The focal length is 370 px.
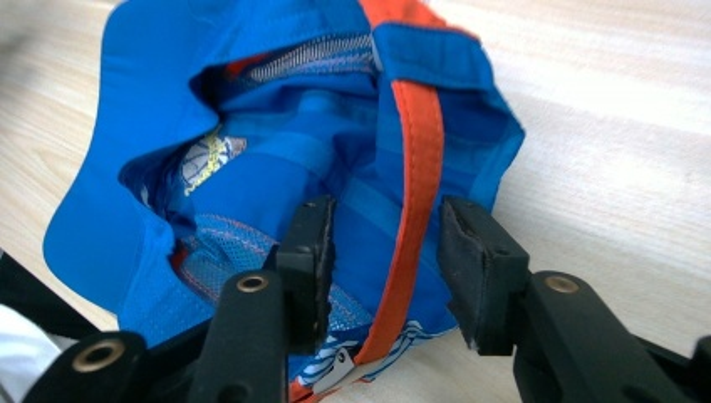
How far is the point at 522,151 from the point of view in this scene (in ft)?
0.50

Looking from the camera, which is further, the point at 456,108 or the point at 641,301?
the point at 641,301

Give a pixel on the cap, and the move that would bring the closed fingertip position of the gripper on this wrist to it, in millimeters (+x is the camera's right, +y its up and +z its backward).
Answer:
(277, 143), offset (-42, 31, -44)

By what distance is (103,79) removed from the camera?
9.39 inches

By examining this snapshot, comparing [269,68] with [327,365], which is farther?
[269,68]

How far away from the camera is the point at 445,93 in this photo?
0.11 meters

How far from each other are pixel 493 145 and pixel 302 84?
0.10 metres

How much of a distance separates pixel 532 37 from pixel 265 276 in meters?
0.16

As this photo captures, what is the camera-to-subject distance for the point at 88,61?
27.5cm

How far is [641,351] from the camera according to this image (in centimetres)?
5.1

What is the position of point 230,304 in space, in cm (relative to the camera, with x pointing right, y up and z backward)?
(-2.2, -1.8, -6.4)

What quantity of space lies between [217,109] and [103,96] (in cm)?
9.4

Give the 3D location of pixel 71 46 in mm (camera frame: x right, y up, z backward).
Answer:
(-226, 123, -288)

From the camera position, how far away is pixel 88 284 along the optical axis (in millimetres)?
210

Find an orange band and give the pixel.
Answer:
(415,158)

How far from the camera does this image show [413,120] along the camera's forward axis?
3.84 inches

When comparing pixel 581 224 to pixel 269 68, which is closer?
pixel 581 224

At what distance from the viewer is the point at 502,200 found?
0.495ft

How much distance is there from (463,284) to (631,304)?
0.292 feet
